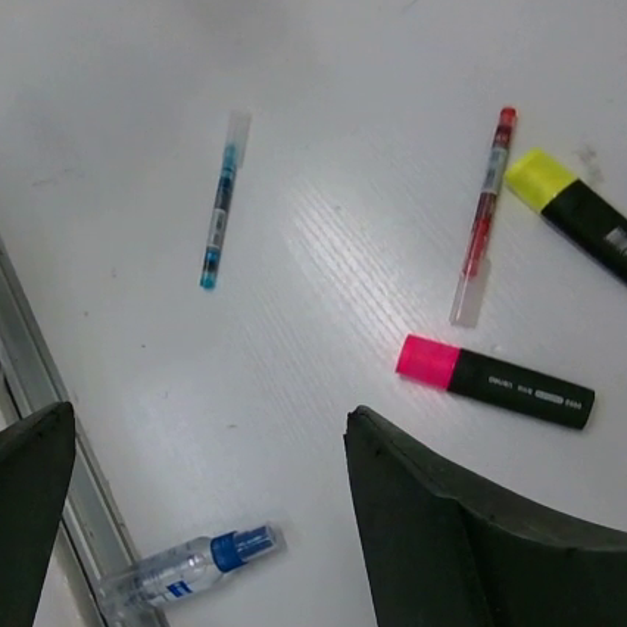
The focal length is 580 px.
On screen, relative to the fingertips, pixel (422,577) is lower.
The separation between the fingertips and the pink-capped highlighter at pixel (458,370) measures 231 mm.
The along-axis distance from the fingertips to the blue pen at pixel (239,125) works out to 336 mm.
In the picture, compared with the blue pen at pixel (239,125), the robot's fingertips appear lower.
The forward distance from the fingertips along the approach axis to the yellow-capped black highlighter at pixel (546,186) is 205 mm.
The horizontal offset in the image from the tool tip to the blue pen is 10 mm to the right.
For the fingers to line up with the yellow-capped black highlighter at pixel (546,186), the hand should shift 189 mm to the right.
